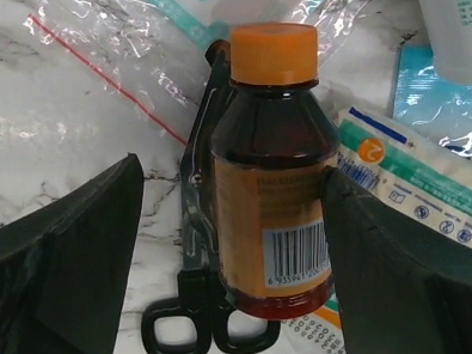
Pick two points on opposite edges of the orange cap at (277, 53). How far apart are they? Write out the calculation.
Actual size: about 2.7 cm
Edge pixels: (231, 53), (317, 53)
Apparent size = 317 - 231 = 86 px
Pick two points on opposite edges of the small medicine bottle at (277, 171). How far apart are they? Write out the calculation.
Actual size: about 3.5 cm
Edge pixels: (214, 171), (322, 171)
Apparent size = 322 - 214 = 108 px
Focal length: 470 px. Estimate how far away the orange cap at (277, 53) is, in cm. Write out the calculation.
Depth = focal length * actual size / apparent size = 470 * 2.7 / 86 = 14.8 cm
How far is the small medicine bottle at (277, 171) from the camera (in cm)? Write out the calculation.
Depth = focal length * actual size / apparent size = 470 * 3.5 / 108 = 15.2 cm
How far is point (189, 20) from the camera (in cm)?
16.6
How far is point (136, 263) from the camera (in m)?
0.197
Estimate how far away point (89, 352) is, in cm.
10.2
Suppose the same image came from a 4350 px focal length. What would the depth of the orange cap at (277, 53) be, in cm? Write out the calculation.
Depth = focal length * actual size / apparent size = 4350 * 2.7 / 86 = 136.6 cm
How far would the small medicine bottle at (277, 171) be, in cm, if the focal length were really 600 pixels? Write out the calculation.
Depth = focal length * actual size / apparent size = 600 * 3.5 / 108 = 19.4 cm
